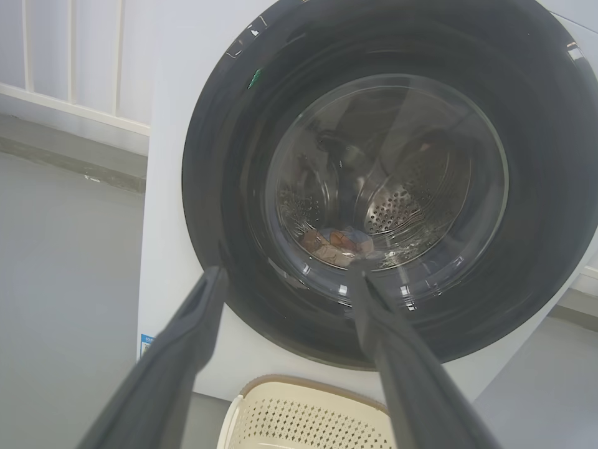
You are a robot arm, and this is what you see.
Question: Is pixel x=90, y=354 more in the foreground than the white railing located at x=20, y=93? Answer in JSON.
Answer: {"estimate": true}

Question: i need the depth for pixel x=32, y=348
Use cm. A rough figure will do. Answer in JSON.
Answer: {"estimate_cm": 54}

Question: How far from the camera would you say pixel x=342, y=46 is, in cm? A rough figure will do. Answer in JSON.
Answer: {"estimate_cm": 30}

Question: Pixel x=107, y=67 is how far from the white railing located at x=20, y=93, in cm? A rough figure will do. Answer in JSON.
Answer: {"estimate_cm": 38}

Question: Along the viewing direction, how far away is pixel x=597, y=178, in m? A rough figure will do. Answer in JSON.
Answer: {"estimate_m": 0.30}

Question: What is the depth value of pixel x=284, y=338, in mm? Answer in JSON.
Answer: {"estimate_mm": 423}

